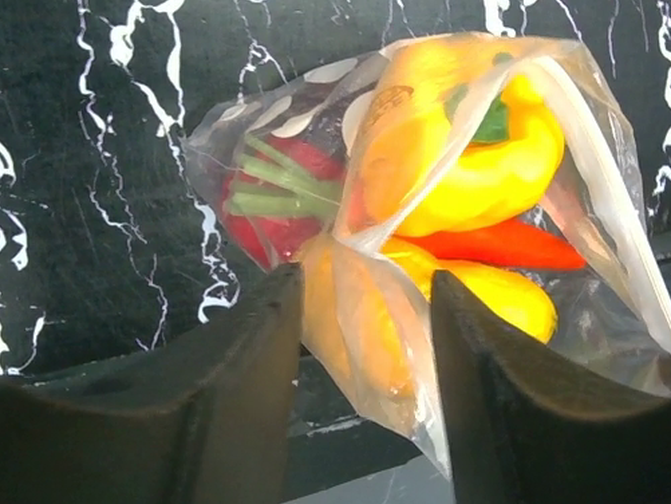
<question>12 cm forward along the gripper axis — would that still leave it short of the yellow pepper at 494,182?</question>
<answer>no</answer>
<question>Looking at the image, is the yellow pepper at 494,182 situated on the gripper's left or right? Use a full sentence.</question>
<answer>The side of the gripper that the yellow pepper at 494,182 is on is the right.</answer>
